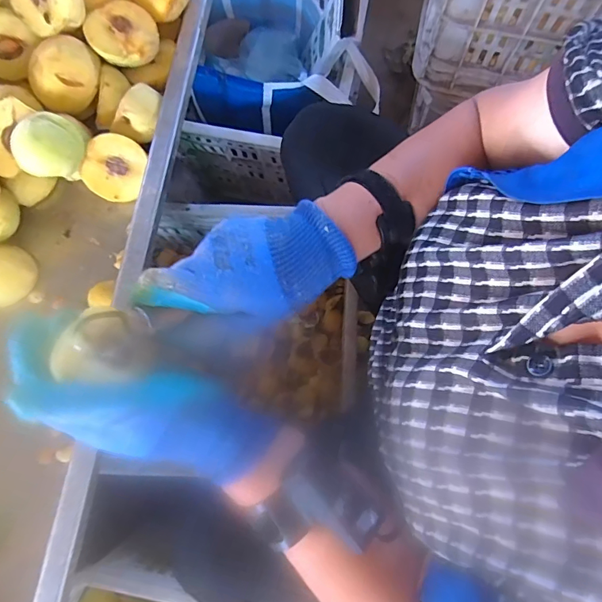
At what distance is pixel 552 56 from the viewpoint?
52.7 cm

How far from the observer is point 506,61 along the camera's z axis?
0.560 meters

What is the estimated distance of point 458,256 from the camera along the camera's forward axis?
10.97 inches

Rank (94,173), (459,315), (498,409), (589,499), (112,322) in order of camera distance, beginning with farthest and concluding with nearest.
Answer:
(94,173) > (112,322) > (459,315) > (498,409) > (589,499)

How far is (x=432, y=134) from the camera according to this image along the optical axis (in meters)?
0.358

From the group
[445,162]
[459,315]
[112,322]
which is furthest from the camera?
[445,162]

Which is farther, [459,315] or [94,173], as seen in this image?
[94,173]

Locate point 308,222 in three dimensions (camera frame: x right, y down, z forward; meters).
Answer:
(0.008, -0.060, 0.321)

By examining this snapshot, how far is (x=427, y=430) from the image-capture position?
0.263 metres

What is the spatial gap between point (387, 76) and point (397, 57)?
5.8cm

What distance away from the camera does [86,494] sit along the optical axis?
411 millimetres

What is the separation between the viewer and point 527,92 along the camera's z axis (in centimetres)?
29.3

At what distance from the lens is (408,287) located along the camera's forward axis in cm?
33.1

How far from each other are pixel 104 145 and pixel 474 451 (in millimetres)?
449

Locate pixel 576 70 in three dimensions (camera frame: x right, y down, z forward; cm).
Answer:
(17.0, -14.2, 24.2)

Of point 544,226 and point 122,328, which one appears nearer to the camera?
point 544,226

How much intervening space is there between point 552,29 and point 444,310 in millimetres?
456

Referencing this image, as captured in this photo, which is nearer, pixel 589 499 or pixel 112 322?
pixel 589 499

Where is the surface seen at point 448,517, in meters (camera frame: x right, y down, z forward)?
(0.089, 0.128, 0.260)

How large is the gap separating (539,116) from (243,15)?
0.714m

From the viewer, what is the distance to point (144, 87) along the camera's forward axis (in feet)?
1.556

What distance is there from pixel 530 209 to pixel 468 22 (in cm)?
41.6

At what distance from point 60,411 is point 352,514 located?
0.606ft
